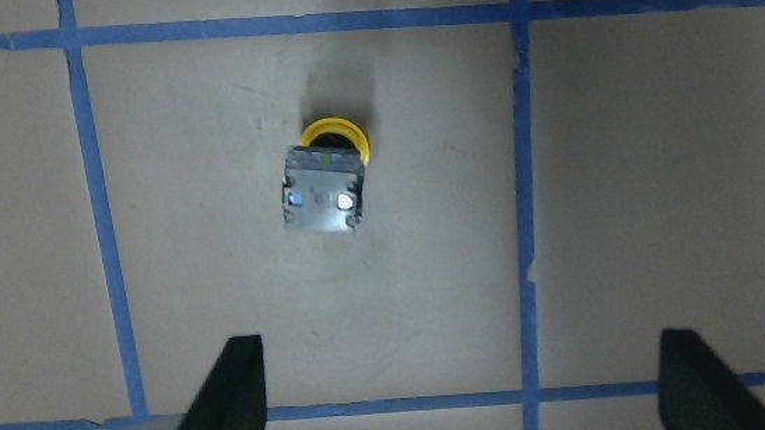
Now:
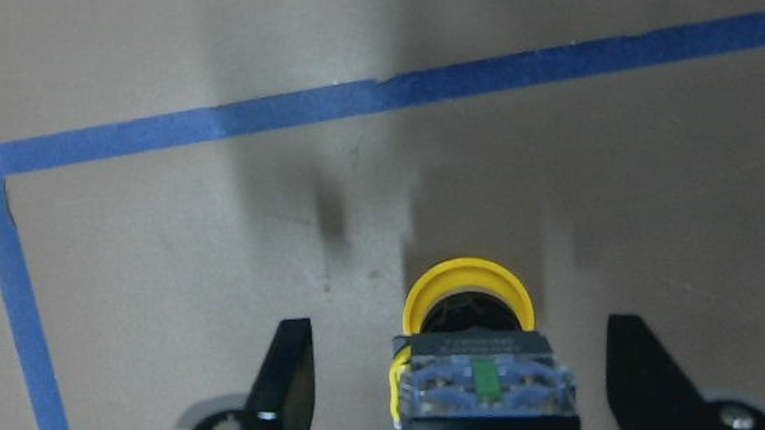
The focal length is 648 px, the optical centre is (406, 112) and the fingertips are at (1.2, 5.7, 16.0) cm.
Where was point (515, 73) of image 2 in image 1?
[370, 21]
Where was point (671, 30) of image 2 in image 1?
[455, 7]
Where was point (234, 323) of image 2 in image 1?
[205, 141]
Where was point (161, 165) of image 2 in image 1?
[171, 50]
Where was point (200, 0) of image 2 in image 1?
out of view
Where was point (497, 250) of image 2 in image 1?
[351, 114]
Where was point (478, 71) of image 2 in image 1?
[350, 18]
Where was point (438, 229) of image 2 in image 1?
[321, 101]
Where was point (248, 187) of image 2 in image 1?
[219, 67]
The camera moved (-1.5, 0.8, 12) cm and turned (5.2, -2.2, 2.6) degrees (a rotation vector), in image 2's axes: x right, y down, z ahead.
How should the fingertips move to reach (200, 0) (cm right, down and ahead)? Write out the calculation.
In image 1: out of view, so can't triangulate
Depth by eye ≈ 18.8 cm
Right of the camera = (x − centre x) × depth / focal length = (200 − 406) × 18.8 / 648 = -6.0 cm
Down from the camera = (y − centre y) × depth / focal length = (0 − 112) × 18.8 / 648 = -3.2 cm
Offset = (right, down, depth) − fingertips = (-6.0, -3.2, 18.8) − (1.2, 5.7, 16.0) = (-7.2, -8.9, 2.8) cm
Is that point where the fingertips would close? no
